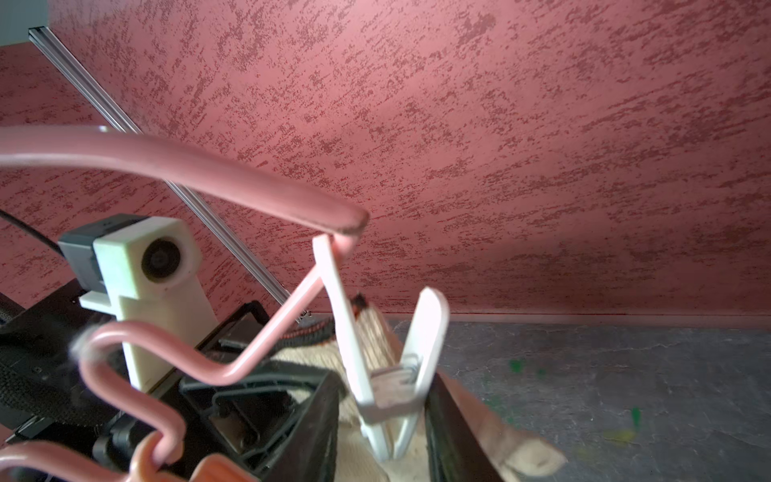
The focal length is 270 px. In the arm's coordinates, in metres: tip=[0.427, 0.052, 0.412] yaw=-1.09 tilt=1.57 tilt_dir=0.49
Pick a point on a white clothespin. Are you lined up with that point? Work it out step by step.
White clothespin: at (389, 392)
Where the gripper would land if lowered vertically: (382, 389)
Offset right in the image: about 0.008 m
Offset up in the image: about -0.010 m
Image right, in the arm's axes = (cos(yaw), sin(yaw)) = (cos(-1.09), sin(-1.09)) = (0.462, -0.887)
Image up, in the arm's axes = (-sin(yaw), cos(yaw)) = (0.887, 0.462)
Move = offset right * image right + offset up * image up = 0.008 * (0.462, -0.887) + (-0.010) * (0.887, 0.462) = (-0.005, -0.012) m
Target = tip + move = (0.427, 0.052) + (-0.005, -0.012) = (0.422, 0.040) m
Distance to move = sqrt((-0.005)^2 + (-0.012)^2) = 0.013 m
Lined up (within 0.02 m)? 0.013 < 0.02, so yes
